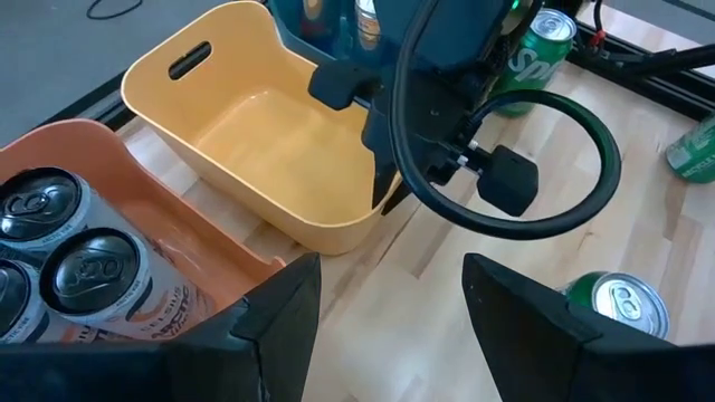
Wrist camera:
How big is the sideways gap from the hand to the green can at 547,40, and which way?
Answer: Right: 19.2 centimetres
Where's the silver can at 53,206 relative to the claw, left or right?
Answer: Left
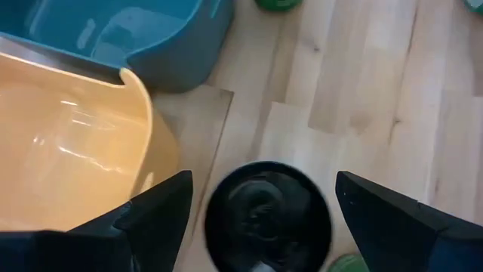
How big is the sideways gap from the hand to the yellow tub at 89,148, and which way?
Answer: Left: 18.0 centimetres
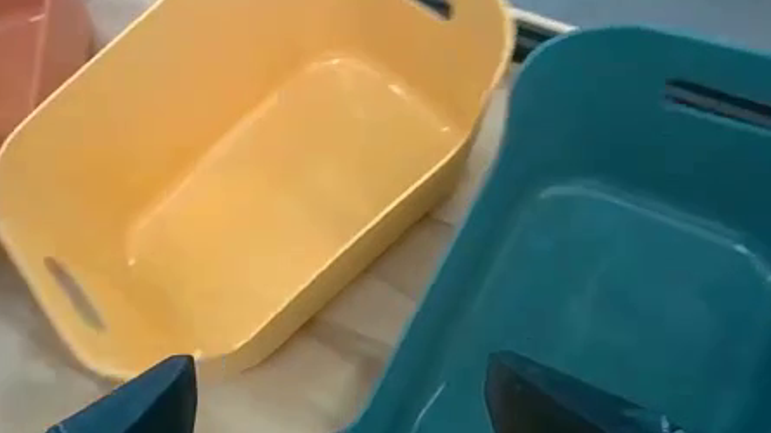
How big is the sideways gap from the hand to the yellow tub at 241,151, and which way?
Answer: Left: 5.7 centimetres
